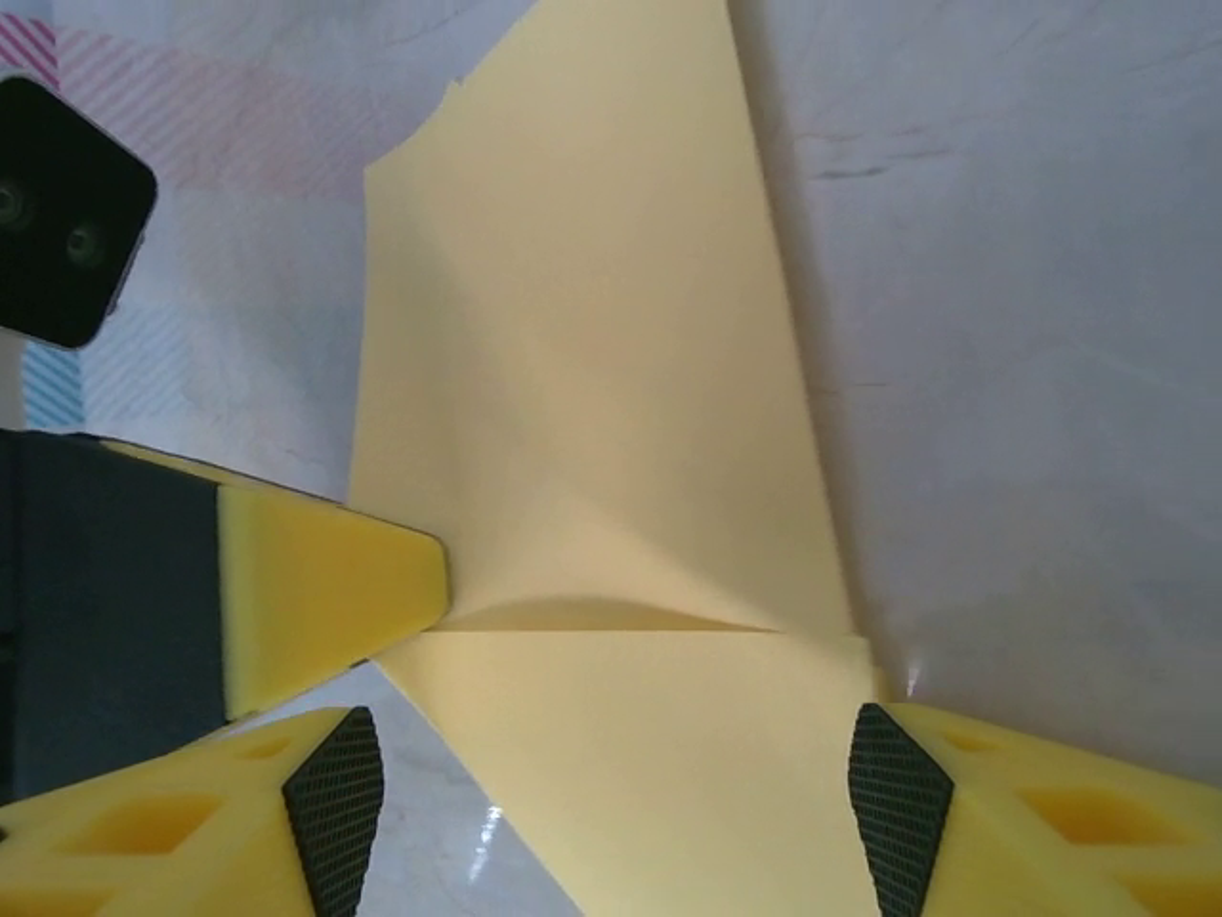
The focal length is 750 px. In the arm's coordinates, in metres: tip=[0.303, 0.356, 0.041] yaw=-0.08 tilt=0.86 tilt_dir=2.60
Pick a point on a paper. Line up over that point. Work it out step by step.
Paper: pixel (646, 673)
Going straight down, the gripper lands at: (733, 686)
Gap right in the image ~ -0.017 m
Gap up in the image ~ -0.002 m
Image right, in the arm's axes = (cos(yaw), sin(yaw)) = (cos(-0.08), sin(-0.08)) = (0.997, -0.080)
Image up, in the arm's axes = (-sin(yaw), cos(yaw)) = (0.080, 0.997)
Move = gap right * image right + gap up * image up = -0.017 * (0.997, -0.080) + (-0.002) * (0.080, 0.997) = (-0.017, -0.001) m
Goal = tip + move = (0.303, 0.356) + (-0.017, -0.001) = (0.286, 0.355) m
Distance to move = sqrt((-0.017)**2 + (-0.001)**2) = 0.017 m
Lined up to begin with (within 0.02 m)? 0.017 < 0.02, so yes
